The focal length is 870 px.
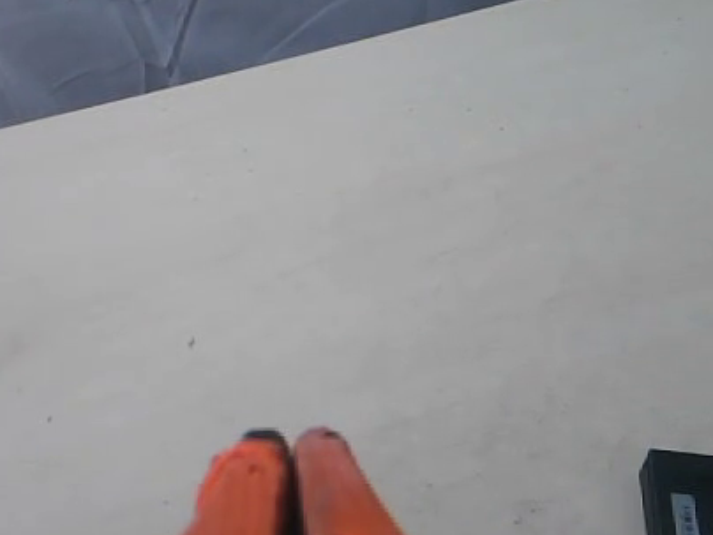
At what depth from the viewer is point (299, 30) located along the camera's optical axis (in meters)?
0.794

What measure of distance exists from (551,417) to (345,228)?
16.8 cm

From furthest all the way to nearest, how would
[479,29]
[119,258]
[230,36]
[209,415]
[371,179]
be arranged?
1. [230,36]
2. [479,29]
3. [371,179]
4. [119,258]
5. [209,415]

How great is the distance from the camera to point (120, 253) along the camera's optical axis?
520 mm

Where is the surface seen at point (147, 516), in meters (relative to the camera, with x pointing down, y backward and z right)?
(0.118, -0.407, -0.099)

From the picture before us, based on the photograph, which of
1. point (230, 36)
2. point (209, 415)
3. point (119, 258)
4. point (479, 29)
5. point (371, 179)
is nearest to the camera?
point (209, 415)

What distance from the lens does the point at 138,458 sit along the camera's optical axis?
0.428 m

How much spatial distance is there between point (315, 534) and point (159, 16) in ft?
2.327

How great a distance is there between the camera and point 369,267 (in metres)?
0.511

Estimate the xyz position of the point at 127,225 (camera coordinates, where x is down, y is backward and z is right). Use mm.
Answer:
(-27, -536, -144)

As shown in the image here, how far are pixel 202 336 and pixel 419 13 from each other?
0.467 meters

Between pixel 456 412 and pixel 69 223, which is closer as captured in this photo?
pixel 456 412

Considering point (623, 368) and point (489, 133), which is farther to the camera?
point (489, 133)

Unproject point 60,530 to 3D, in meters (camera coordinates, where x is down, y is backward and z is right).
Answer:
(0.124, -0.403, -0.139)

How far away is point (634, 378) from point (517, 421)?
0.066 meters

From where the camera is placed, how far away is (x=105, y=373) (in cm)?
46.1

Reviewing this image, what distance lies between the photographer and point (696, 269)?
509mm

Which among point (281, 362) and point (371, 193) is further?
point (371, 193)

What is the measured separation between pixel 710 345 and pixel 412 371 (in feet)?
0.511

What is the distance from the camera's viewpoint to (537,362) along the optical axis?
46.6 cm

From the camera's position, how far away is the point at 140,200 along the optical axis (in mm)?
552

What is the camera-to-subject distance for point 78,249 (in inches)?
20.59

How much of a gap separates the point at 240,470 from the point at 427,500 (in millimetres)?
328
